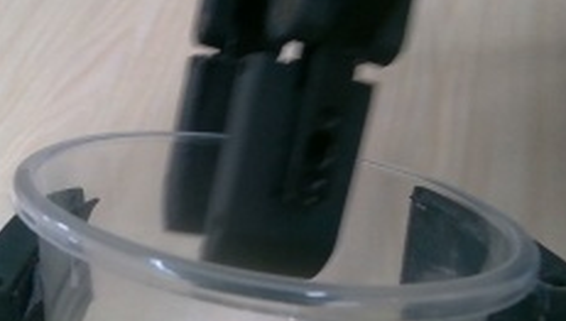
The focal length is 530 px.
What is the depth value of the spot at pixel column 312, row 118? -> ~9.3 cm.
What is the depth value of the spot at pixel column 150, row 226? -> ~9.9 cm.
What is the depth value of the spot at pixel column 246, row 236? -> ~7.6 cm.
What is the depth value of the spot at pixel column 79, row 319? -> ~6.3 cm.
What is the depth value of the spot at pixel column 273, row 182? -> ~8.3 cm.
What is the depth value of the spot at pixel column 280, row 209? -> ~7.7 cm.
